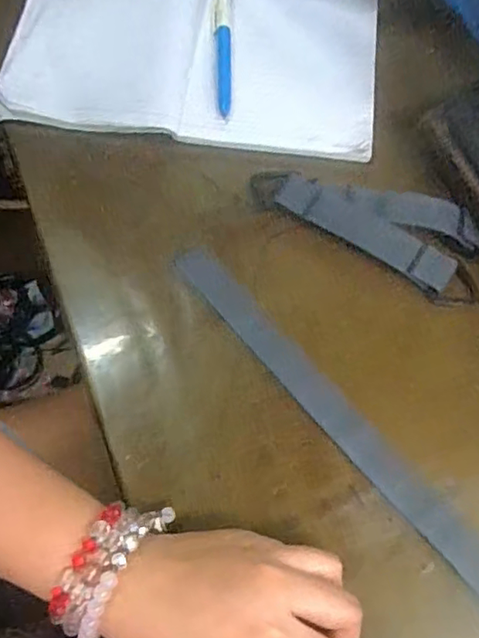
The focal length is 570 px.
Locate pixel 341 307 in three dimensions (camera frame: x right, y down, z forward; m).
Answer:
(0.069, -0.007, 0.386)

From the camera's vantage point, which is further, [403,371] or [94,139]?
[94,139]

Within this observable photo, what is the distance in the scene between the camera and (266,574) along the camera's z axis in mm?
258

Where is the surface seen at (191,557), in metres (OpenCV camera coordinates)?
(-0.023, 0.116, 0.274)

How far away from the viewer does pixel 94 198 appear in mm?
449

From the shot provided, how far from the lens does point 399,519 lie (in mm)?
323

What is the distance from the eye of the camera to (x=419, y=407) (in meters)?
0.352

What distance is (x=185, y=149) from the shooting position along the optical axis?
436 mm

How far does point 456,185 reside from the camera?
0.398 metres

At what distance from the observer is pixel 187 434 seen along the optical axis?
357 millimetres

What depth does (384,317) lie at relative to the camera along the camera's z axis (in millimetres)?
379

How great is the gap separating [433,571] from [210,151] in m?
0.317

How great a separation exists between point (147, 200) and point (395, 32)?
23.7cm

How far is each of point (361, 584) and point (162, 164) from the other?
12.38 inches

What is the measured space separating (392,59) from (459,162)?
11.4cm

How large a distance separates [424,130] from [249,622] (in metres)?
0.341

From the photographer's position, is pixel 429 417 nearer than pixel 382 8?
Yes

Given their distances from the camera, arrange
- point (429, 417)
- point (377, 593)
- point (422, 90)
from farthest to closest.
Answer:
point (422, 90), point (429, 417), point (377, 593)

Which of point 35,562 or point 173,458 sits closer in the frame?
point 35,562

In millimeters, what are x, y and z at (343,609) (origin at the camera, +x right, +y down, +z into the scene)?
(49, 136, 264)

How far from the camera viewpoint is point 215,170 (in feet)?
1.405

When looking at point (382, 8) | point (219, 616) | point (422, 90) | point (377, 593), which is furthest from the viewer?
point (382, 8)

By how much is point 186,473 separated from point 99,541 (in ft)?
0.272
